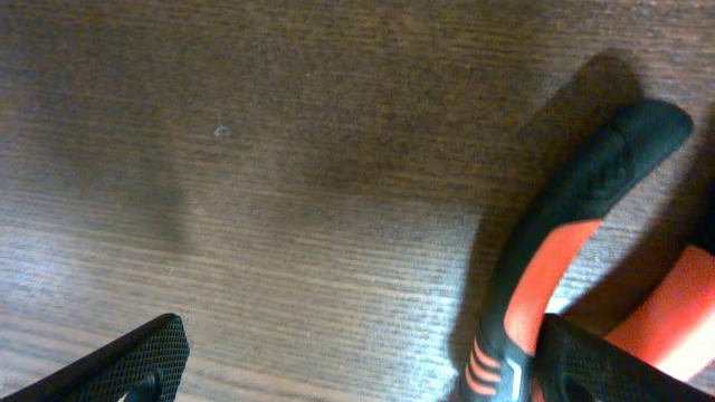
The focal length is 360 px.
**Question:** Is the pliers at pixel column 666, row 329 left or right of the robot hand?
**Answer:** right

